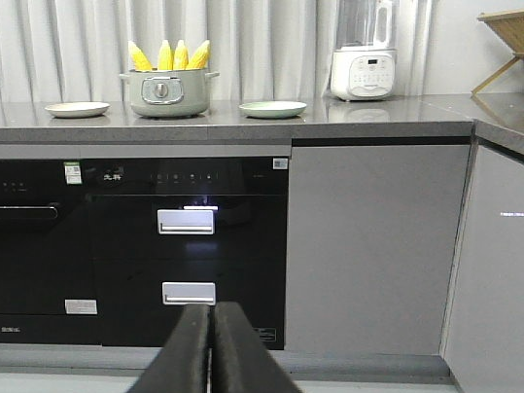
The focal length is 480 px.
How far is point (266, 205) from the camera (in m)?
1.360
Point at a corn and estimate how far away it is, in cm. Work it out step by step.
Pixel: (198, 60)
Edges: (193, 68), (209, 43)
Span in pixels = √((209 - 193)² + (68 - 43)²) = 30 px
True span ≈ 8.9 cm
Depth = focal length × true span / span in pixels = 480 × 8.9 / 30 = 142.4 cm
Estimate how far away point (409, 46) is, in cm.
173.5
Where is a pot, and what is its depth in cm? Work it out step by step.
Pixel: (177, 92)
Edges: (130, 93), (208, 92)
Span in pixels = √((208 - 130)² + (93 - 92)²) = 78 px
True span ≈ 22.9 cm
Depth = focal length × true span / span in pixels = 480 × 22.9 / 78 = 140.9 cm
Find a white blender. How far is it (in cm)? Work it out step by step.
Pixel: (365, 53)
Edges: (335, 49), (395, 51)
Span in pixels = √((395 - 335)² + (51 - 49)²) = 60 px
True span ≈ 18.9 cm
Depth = focal length × true span / span in pixels = 480 × 18.9 / 60 = 151.2 cm
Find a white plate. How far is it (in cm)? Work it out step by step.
Pixel: (69, 109)
Edges: (45, 109), (106, 109)
Span in pixels = 106 - 45 = 61 px
True span ≈ 18.4 cm
Depth = focal length × true span / span in pixels = 480 × 18.4 / 61 = 144.8 cm
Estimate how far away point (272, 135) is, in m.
1.273
